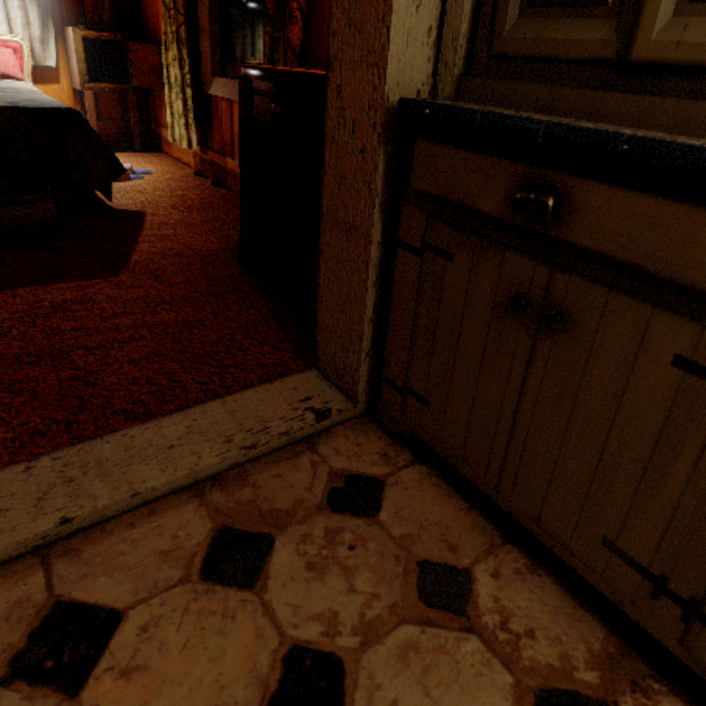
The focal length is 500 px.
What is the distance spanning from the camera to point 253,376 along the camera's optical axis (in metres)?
1.52

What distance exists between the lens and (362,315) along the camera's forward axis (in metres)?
1.23

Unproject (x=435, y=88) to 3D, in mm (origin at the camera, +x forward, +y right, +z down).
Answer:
(1019, 181, -580)

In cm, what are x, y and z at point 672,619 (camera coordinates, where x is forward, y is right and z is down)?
(79, 50, 41)

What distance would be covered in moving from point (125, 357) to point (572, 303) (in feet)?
4.27

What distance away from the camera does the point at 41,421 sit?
130 centimetres

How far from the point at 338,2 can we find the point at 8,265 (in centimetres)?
176

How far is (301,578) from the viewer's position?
977mm

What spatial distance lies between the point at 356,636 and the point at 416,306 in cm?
62

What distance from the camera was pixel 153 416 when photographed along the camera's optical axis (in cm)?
134

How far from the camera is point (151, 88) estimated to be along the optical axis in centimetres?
419

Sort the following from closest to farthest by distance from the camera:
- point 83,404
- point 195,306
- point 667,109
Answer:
1. point 667,109
2. point 83,404
3. point 195,306

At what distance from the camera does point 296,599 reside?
944mm

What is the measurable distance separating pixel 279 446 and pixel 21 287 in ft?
4.33

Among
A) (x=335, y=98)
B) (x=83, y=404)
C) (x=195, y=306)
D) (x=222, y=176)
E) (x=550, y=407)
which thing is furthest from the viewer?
(x=222, y=176)

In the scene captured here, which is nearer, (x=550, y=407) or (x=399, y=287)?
(x=550, y=407)

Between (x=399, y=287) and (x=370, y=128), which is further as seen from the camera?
(x=399, y=287)

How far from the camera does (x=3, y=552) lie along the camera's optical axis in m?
0.97

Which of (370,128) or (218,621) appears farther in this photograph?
(370,128)

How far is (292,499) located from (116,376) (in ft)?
2.25

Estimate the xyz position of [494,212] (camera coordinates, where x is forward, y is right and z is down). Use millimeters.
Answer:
(816, 244, -242)

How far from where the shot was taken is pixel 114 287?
6.45 feet

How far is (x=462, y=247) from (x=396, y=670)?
719mm
